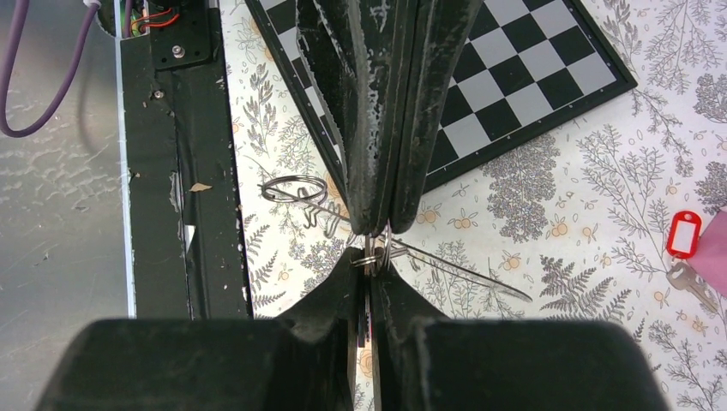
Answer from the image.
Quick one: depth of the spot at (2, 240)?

411mm or so.

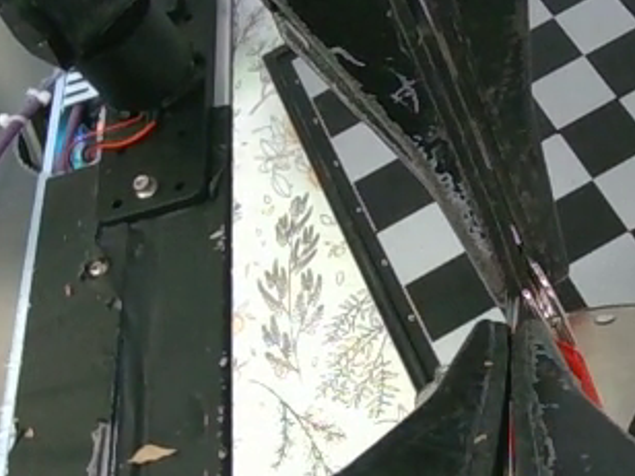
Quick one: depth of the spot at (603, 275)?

396mm or so.

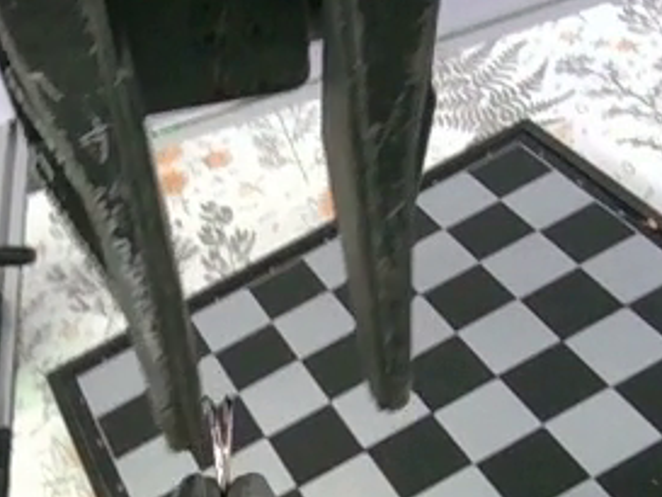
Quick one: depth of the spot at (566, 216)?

568mm or so.

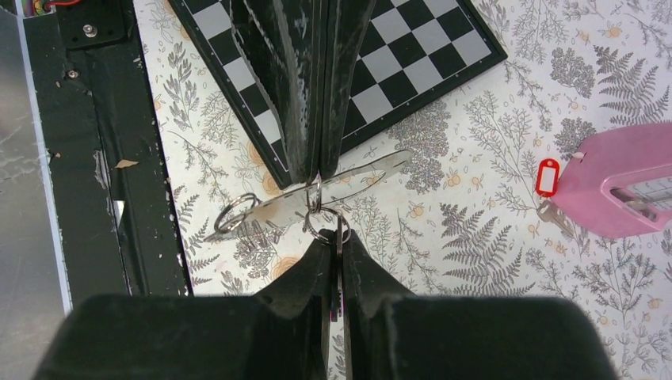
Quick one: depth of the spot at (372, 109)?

393mm or so.

